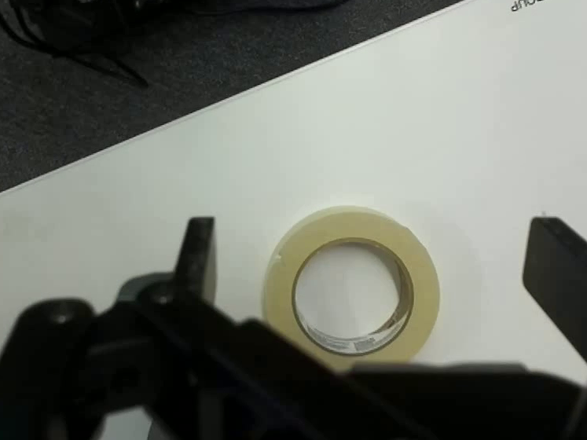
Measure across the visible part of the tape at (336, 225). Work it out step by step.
Real size ≈ 12.0 cm
Edges: (279, 242), (428, 335)
Size in pixels = √((428 - 279)² + (335 - 242)²) = 176 px
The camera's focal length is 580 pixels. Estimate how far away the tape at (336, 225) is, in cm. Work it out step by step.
Depth = focal length · real size / size in pixels = 580 · 12.0 / 176 = 39.5 cm
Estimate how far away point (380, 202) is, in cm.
41.1
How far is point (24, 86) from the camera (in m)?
1.193
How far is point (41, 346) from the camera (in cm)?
9.9
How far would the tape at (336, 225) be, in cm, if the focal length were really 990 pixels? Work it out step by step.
Depth = focal length · real size / size in pixels = 990 · 12.0 / 176 = 67.5 cm
